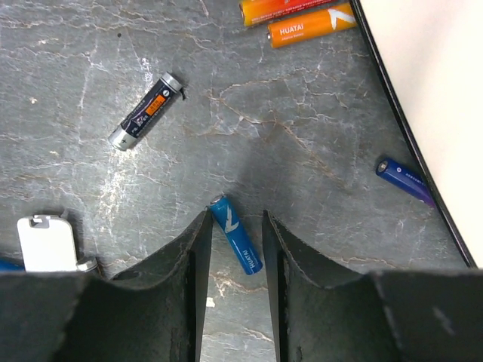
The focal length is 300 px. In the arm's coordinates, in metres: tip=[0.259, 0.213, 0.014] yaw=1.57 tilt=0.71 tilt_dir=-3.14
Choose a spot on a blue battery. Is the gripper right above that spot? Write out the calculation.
Blue battery: at (222, 209)
Going straight down, the gripper lands at: (235, 217)
Error right in the picture ≈ -0.006 m
Error up in the picture ≈ 0.006 m
Picture right, in the arm's axes = (cos(yaw), sin(yaw)) = (cos(1.57), sin(1.57)) = (0.001, 1.000)
Picture up, in the arm's axes = (-sin(yaw), cos(yaw)) = (-1.000, 0.001)
Move = error right * picture right + error up * picture up = -0.006 * (0.001, 1.000) + 0.006 * (-1.000, 0.001) = (-0.006, -0.006) m
New position = tip + move = (0.259, 0.213) + (-0.006, -0.006) = (0.253, 0.207) m
Length of the move = sqrt((-0.006)^2 + (-0.006)^2) = 0.008 m
Lined up (within 0.02 m)? 0.008 < 0.02, so yes
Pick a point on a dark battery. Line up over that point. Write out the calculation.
Dark battery: at (167, 87)
Going straight down, the gripper lands at: (235, 217)
Error right in the picture ≈ -0.029 m
Error up in the picture ≈ 0.063 m
Picture right, in the arm's axes = (cos(yaw), sin(yaw)) = (cos(1.57), sin(1.57)) = (0.001, 1.000)
Picture up, in the arm's axes = (-sin(yaw), cos(yaw)) = (-1.000, 0.001)
Move = error right * picture right + error up * picture up = -0.029 * (0.001, 1.000) + 0.063 * (-1.000, 0.001) = (-0.063, -0.029) m
New position = tip + move = (0.259, 0.213) + (-0.063, -0.029) = (0.196, 0.184) m
Length of the move = sqrt((-0.063)^2 + (-0.029)^2) = 0.069 m
Lined up already (within 0.02 m)? 0.069 >= 0.02, so no
